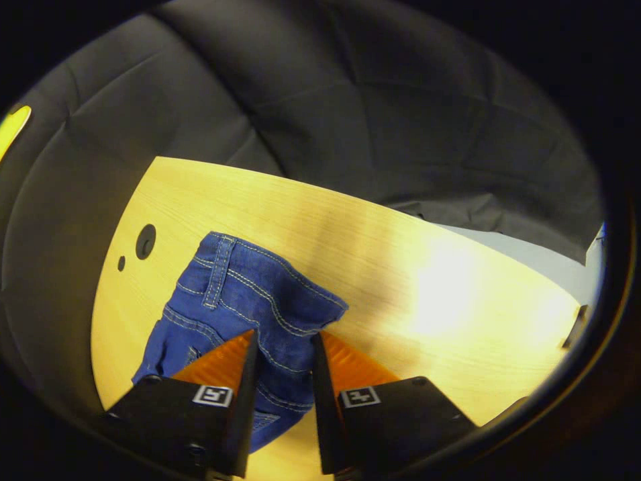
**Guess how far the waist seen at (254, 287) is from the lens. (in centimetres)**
Approx. 14 centimetres.

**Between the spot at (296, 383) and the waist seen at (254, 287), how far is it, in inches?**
Approx. 3 inches.

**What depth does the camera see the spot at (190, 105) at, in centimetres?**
Approx. 27 centimetres.

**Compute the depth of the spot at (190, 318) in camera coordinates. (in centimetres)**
Approx. 14 centimetres.

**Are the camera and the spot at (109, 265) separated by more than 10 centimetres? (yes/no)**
Yes.

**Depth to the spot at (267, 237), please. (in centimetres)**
Approx. 17 centimetres.

